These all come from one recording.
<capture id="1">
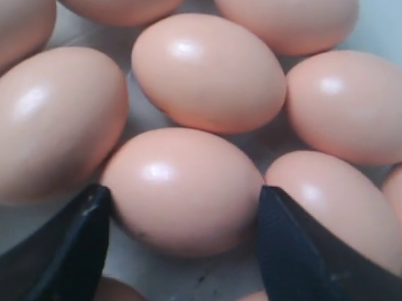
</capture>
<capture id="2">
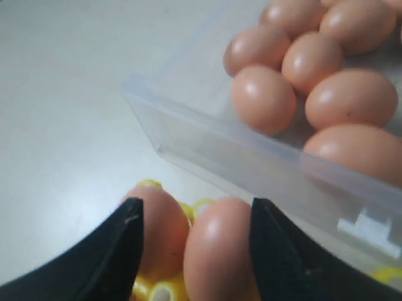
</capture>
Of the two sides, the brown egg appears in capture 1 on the left.
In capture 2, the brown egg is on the right.
